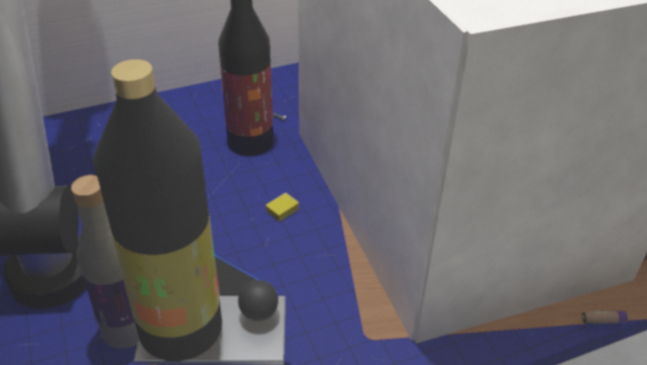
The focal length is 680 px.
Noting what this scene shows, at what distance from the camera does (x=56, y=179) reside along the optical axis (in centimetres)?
102.1

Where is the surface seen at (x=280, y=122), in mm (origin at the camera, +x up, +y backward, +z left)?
(101, -1141, 74)

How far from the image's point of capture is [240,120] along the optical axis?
1027 mm

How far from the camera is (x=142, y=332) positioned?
2.160ft

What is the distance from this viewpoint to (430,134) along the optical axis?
0.64 metres

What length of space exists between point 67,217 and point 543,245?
1.822ft

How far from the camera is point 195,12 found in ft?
3.74

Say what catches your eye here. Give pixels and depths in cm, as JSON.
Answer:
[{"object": "ball", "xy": [257, 300], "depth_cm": 68.5}, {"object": "block", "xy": [282, 207], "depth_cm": 96.3}, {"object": "bottle", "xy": [245, 70], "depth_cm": 96.7}]

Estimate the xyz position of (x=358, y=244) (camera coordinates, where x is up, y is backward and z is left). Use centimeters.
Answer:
(-8.4, -93.2, -4.8)

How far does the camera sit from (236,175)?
103.7cm

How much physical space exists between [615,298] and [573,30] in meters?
0.43

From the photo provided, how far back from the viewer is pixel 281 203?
0.97 metres

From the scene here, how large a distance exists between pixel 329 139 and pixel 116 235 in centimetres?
44.2

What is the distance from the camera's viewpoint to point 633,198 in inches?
30.40

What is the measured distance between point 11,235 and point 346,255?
42.0 cm
